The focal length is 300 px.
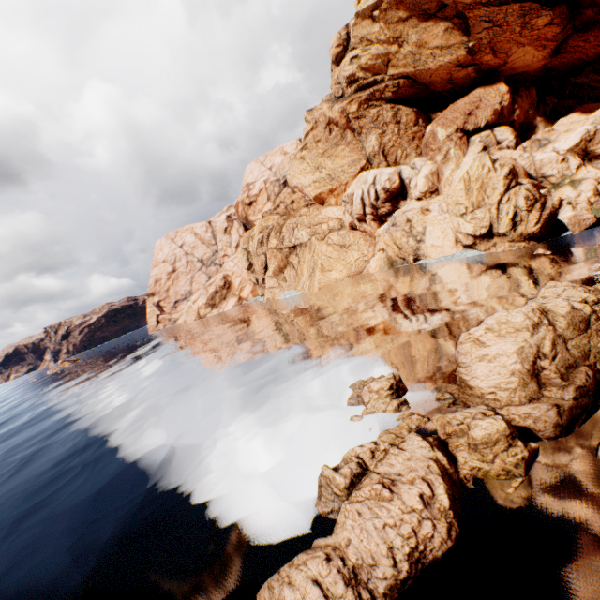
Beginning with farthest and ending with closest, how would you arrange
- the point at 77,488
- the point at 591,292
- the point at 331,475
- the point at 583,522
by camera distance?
1. the point at 77,488
2. the point at 591,292
3. the point at 331,475
4. the point at 583,522

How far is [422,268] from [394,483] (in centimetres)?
2818

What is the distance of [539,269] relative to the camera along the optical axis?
1888 centimetres

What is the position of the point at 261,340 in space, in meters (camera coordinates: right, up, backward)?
(-3.69, -3.87, -28.47)

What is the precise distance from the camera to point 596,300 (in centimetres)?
937

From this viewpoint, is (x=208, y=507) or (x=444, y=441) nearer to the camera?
(x=444, y=441)

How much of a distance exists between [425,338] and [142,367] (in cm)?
3603

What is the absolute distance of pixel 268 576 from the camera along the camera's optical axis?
6.93 m

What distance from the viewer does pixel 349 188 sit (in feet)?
153

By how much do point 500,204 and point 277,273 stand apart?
1440 inches

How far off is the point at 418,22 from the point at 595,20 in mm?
16174

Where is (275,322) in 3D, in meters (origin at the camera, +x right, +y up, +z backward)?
(-2.81, -2.60, -33.94)

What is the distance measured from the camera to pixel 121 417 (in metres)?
22.2

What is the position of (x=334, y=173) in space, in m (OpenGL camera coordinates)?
(5.92, 21.82, -51.91)

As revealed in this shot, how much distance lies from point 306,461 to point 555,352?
813 centimetres

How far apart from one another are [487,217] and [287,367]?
70.2 feet

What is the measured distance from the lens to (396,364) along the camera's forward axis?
14.2m

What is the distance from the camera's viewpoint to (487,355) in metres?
8.89

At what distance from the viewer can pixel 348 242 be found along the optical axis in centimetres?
4847

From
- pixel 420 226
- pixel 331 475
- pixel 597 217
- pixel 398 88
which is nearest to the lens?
pixel 331 475

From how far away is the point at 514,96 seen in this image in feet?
117

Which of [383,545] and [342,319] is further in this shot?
[342,319]

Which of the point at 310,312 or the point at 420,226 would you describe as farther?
the point at 420,226
